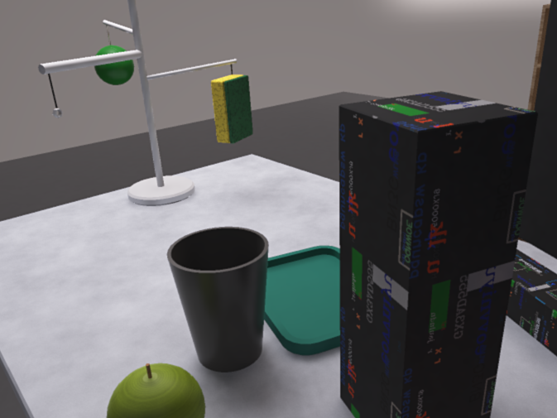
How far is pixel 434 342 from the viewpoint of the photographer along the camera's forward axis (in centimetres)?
27.6

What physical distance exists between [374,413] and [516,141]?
189 mm

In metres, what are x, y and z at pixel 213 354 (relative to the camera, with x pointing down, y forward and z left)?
(0.115, 0.397, 0.052)

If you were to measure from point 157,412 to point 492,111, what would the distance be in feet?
0.834

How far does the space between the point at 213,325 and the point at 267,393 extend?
2.60 inches

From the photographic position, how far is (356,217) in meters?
0.293

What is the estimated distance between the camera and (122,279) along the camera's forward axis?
555 mm

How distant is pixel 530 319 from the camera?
16.57 inches

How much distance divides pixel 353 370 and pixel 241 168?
604 millimetres

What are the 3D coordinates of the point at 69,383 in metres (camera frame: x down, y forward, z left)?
(0.140, 0.404, 0.168)

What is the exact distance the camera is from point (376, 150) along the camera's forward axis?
259mm

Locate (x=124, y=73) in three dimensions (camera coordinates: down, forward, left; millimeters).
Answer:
(-217, 820, 247)

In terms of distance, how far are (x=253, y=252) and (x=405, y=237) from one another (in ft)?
0.629

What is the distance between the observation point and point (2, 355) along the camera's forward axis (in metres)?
0.442

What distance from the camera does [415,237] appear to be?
24.4 cm

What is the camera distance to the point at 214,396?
38.1 cm

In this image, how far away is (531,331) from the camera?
422 millimetres

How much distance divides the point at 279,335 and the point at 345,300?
0.125 meters
